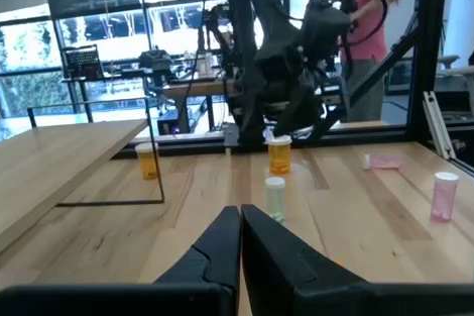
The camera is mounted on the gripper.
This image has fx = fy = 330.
Which side of the pink bottle at (445, 185) would you tap to send it away from the middle of the picture, right or left?
left

If we cropped this photo down to only its right half, would the pink bottle at (445, 185) still be in it?
yes

